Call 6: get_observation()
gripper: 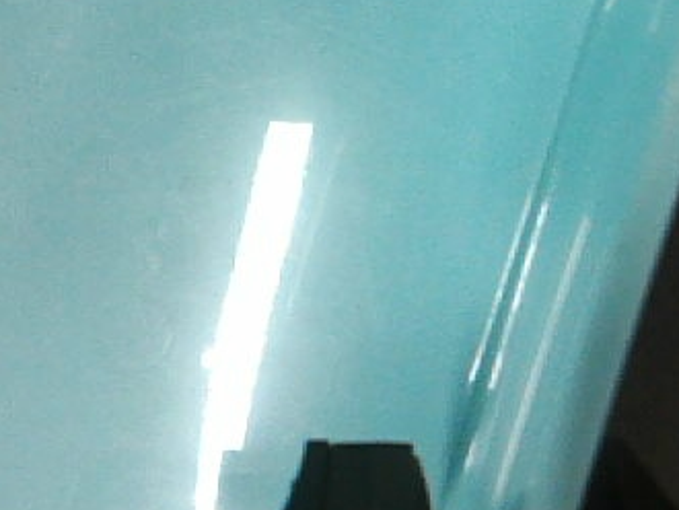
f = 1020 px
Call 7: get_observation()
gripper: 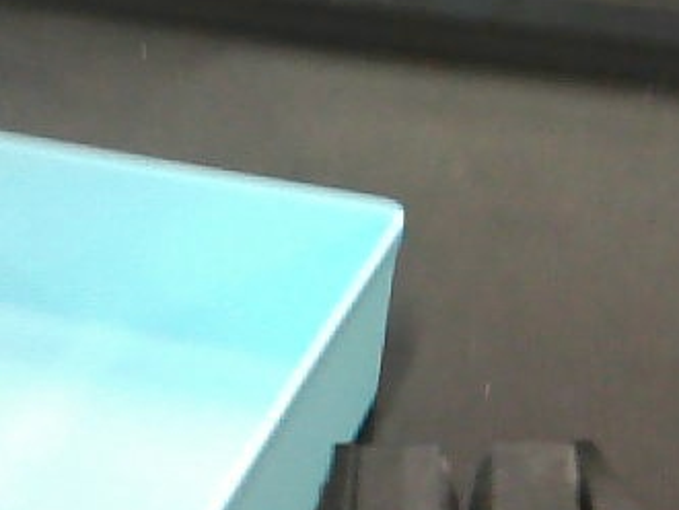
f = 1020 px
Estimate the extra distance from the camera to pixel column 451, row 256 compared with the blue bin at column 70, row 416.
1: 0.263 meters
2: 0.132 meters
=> 2: 0.132 meters
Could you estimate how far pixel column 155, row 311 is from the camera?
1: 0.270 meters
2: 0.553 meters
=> 2: 0.553 meters
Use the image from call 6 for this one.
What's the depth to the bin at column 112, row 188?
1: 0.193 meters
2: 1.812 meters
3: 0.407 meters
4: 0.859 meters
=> 1: 0.193 meters
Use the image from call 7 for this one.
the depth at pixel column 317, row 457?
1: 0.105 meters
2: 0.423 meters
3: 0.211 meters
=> 2: 0.423 meters
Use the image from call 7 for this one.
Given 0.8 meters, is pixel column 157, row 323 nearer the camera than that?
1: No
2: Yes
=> 2: Yes
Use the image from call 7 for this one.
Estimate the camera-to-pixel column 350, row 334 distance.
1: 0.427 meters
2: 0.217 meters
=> 1: 0.427 meters
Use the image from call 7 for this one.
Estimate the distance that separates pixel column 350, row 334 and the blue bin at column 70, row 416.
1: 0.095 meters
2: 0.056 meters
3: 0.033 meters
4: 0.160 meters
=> 4: 0.160 meters
